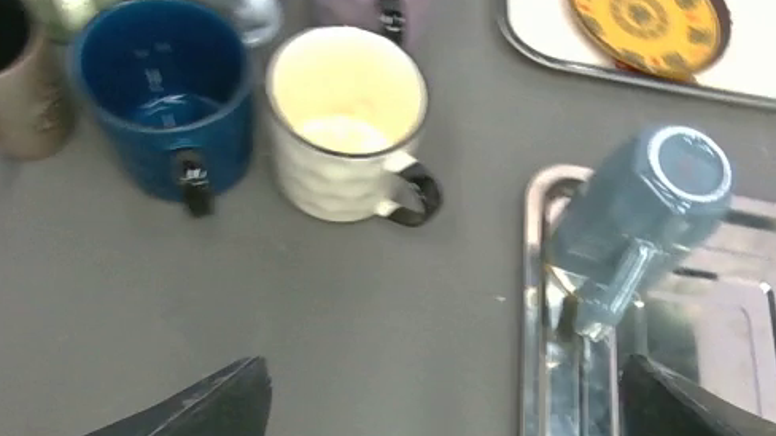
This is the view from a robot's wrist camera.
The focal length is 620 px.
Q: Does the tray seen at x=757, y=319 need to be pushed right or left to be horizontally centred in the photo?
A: Left.
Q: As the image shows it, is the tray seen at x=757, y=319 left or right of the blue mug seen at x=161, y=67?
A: Right.
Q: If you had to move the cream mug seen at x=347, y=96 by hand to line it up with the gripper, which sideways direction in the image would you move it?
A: Right.
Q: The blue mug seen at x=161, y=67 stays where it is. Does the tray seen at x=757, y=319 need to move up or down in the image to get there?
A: Up.
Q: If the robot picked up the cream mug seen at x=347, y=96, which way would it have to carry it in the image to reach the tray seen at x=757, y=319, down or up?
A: Down.
